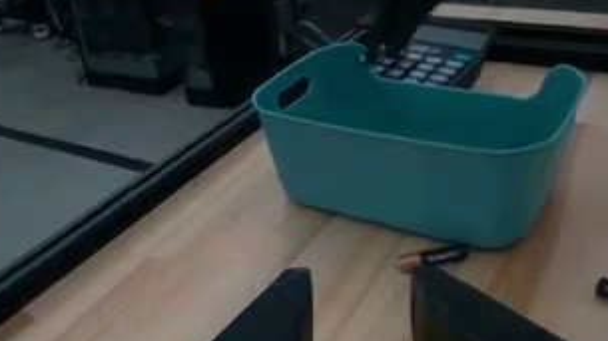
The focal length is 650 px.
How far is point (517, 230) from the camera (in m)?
0.393
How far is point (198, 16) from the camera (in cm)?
253.0
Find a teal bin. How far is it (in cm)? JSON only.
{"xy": [419, 152], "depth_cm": 37.4}
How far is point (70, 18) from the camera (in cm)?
298.9
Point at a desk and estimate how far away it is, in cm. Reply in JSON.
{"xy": [252, 250], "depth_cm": 42.9}
